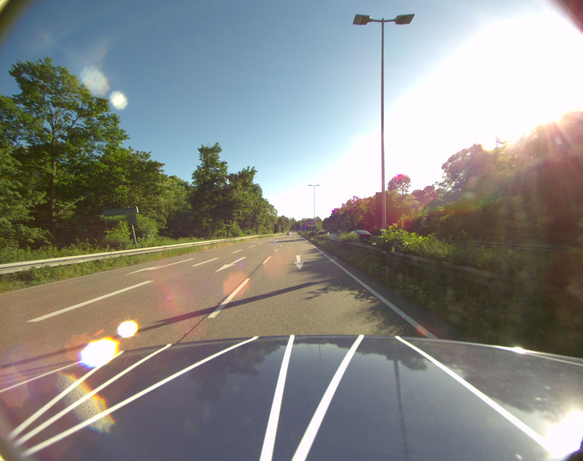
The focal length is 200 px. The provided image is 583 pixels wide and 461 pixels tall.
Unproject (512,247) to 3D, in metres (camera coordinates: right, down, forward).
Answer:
(13.51, 0.90, 12.57)

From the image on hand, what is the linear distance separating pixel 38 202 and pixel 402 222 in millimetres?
41676

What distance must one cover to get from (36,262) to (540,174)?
80.6 feet

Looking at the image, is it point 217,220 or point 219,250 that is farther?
point 217,220

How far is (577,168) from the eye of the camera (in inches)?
418

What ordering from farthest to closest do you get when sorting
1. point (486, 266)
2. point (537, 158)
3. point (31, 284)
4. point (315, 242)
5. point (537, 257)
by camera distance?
point (315, 242)
point (537, 158)
point (537, 257)
point (31, 284)
point (486, 266)

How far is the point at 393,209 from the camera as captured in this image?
123 ft

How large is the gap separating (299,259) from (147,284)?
289 inches

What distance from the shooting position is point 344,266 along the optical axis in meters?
9.16

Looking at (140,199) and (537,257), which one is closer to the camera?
(537,257)

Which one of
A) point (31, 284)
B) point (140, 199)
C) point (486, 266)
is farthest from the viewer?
point (140, 199)

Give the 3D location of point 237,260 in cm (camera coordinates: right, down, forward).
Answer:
(-335, 168, 1250)

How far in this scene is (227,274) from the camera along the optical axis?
27.6 ft

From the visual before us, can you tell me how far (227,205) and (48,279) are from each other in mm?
21213

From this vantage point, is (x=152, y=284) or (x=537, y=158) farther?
(x=537, y=158)

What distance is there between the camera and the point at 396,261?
22.8 feet

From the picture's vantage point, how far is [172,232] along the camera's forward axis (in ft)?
83.6

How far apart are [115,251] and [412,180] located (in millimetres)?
65000

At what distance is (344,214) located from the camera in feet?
227

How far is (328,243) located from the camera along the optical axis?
18.8 meters

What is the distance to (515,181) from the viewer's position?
15381 millimetres

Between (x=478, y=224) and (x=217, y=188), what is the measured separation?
106 feet

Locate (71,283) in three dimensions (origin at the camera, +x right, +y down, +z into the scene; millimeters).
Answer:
(-8123, 1873, 7534)
